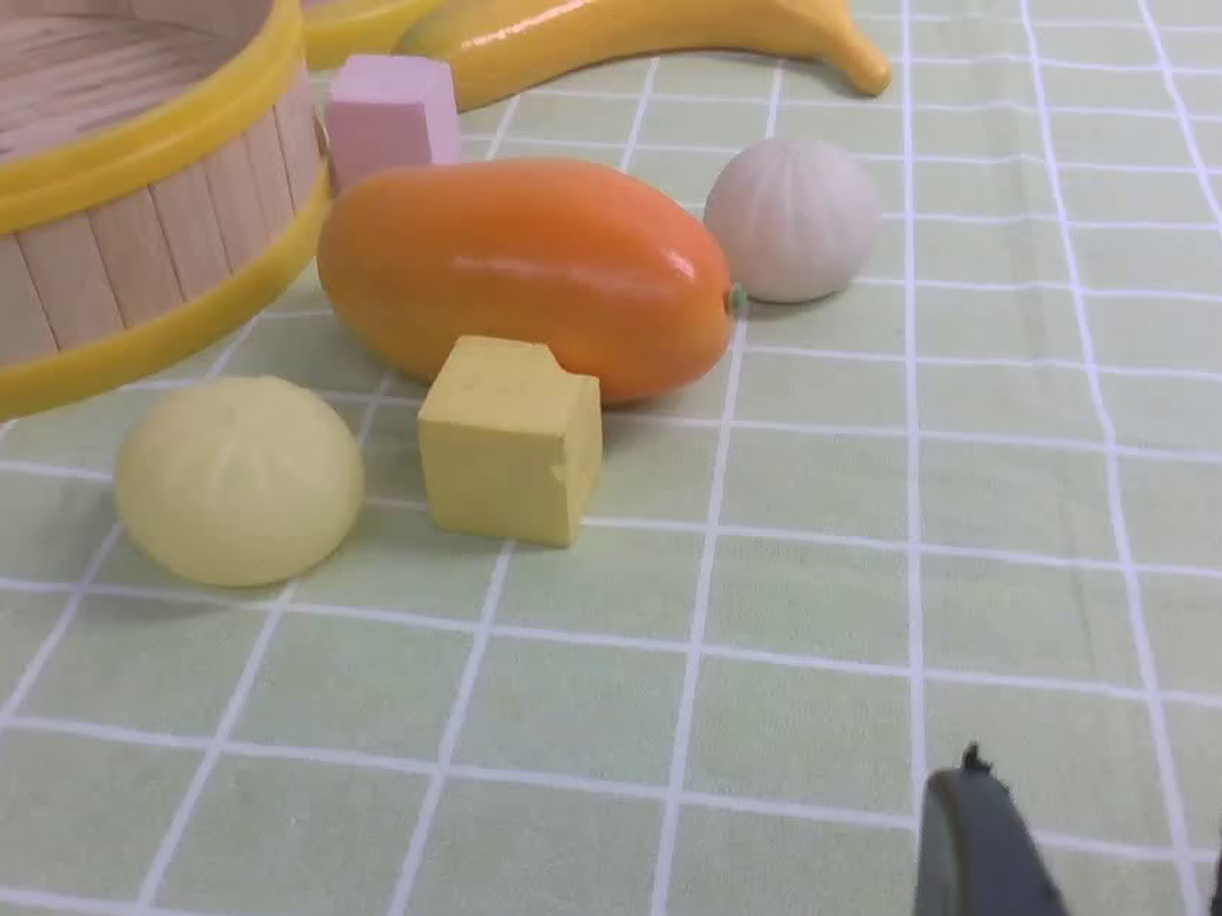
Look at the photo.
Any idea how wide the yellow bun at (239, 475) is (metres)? About 0.054 m, judging by the image.
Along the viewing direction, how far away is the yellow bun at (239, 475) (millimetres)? 288 mm.
